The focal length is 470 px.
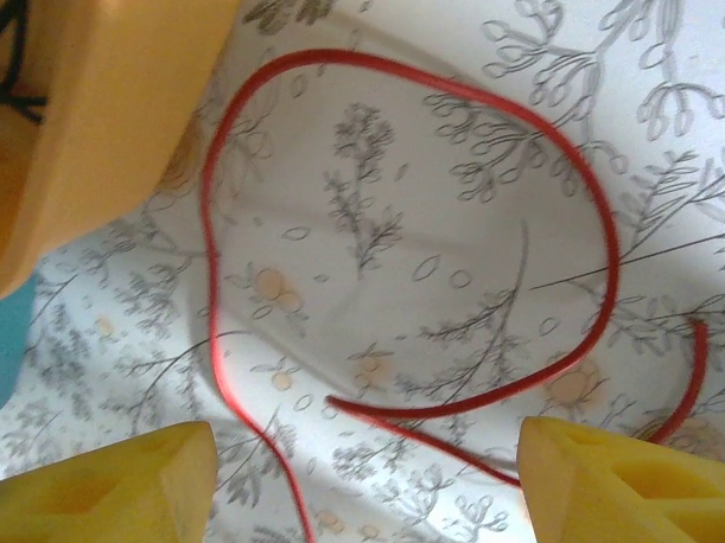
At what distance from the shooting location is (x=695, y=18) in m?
0.103

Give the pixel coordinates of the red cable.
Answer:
[211, 243]

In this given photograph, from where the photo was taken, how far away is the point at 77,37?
0.263 feet

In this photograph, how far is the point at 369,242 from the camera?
0.150m

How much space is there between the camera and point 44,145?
9.2 centimetres

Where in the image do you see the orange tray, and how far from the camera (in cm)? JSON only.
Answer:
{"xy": [86, 125], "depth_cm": 9.4}

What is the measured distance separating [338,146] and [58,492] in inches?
4.27

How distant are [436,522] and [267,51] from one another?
0.608 ft

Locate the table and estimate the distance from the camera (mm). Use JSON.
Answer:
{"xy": [453, 219], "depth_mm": 139}

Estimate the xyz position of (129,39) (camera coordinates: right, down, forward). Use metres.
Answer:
(-0.046, -0.046, 0.090)

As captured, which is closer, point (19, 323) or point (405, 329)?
point (405, 329)

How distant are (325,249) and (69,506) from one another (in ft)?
0.332

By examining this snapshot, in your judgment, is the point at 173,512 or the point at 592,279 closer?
the point at 173,512

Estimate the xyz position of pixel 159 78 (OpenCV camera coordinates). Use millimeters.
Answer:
(-49, -47, 110)

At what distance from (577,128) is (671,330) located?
64mm

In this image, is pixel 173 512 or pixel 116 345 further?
pixel 116 345

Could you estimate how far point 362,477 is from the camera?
0.631 ft

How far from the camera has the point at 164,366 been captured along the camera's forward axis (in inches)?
8.06

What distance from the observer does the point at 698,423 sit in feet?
0.457

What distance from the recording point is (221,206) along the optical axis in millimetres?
163
